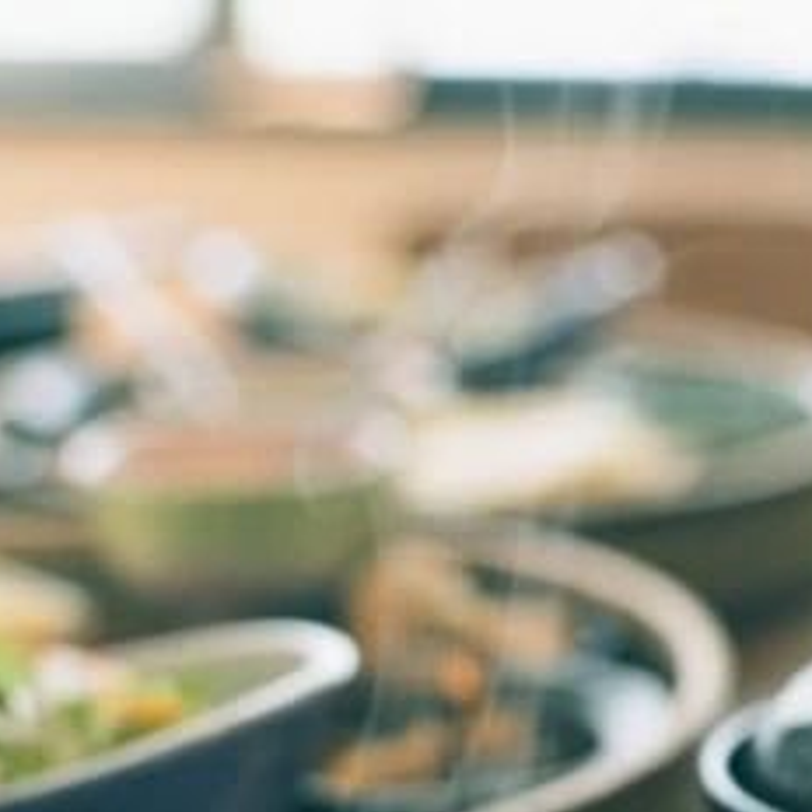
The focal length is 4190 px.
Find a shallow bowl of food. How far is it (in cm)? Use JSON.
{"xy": [239, 491], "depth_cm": 99.8}
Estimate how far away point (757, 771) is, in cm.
77.9
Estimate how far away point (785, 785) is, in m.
0.769
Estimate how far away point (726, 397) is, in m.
1.244
